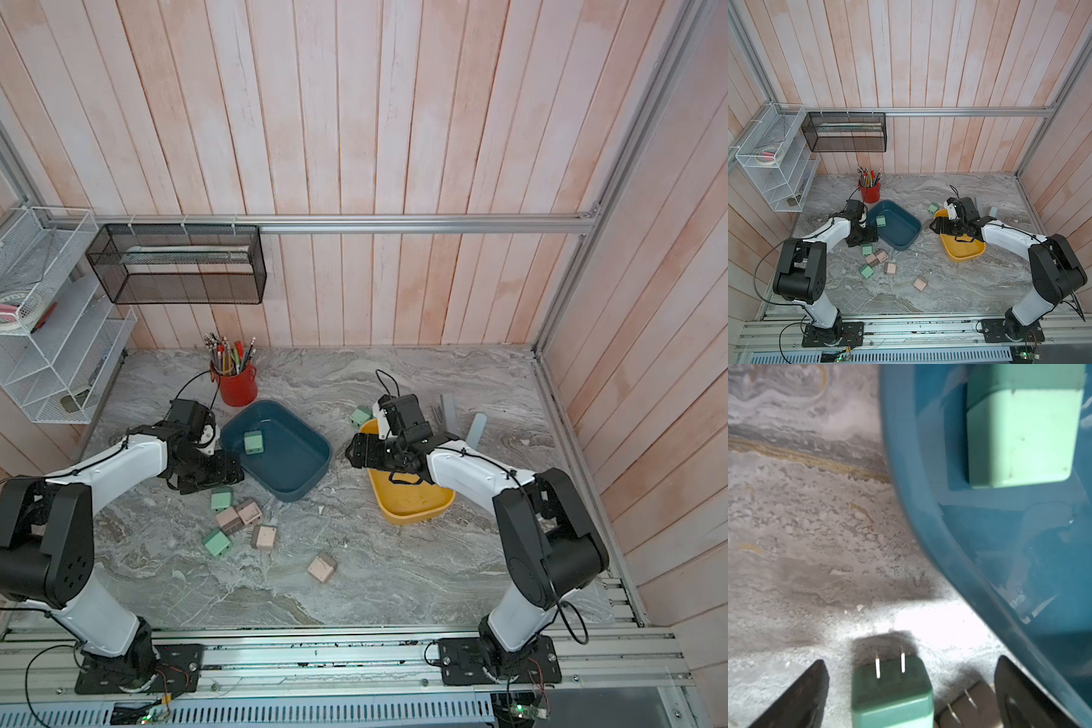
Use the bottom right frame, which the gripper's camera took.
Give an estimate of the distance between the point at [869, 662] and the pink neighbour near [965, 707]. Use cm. ~7.2 centimeters
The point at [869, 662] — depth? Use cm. ~11.7 centimeters
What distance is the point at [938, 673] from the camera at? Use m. ~0.129 meters
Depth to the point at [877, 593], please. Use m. ~0.109 meters
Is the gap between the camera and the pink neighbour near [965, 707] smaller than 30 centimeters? Yes
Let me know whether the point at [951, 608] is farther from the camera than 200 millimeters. No
